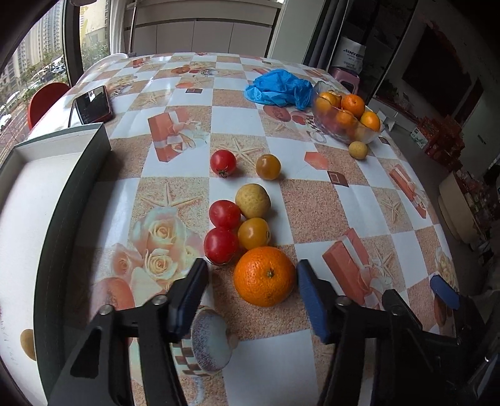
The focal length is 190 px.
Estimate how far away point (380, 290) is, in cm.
14.0
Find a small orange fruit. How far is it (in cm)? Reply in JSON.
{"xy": [264, 276], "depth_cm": 10.1}
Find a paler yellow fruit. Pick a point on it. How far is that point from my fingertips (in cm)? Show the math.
Where the fingertips would meet: at (251, 263), depth ≈ 13.1 cm
Paler yellow fruit: at (252, 199), depth ≈ 13.5 cm
Ahead = object depth - fingertip depth = 13.5 - 13.1 = 0.4 cm
Right of the fingertips ≈ 0.1 cm
Down from the fingertips ≈ -4.5 cm
Straight-line distance = sqrt(ahead^2 + right^2 + down^2) = sqrt(0.4^2 + 0.1^2 + (-4.5)^2) = 4.5 cm
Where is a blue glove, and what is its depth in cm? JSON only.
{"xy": [278, 88], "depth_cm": 24.8}
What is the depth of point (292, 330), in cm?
11.3
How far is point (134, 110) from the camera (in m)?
0.206
